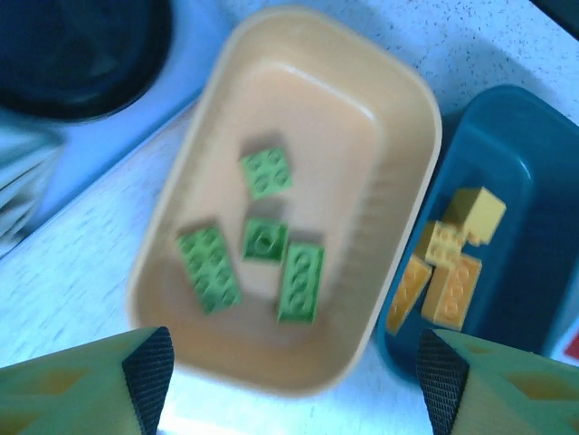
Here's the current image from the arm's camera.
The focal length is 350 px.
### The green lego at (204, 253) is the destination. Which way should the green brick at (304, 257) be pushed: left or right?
left

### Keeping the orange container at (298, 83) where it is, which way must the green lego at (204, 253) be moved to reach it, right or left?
right

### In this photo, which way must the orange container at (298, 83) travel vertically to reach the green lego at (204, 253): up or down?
down

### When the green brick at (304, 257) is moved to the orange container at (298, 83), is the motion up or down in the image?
up

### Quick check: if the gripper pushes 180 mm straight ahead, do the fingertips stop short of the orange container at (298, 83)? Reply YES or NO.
YES

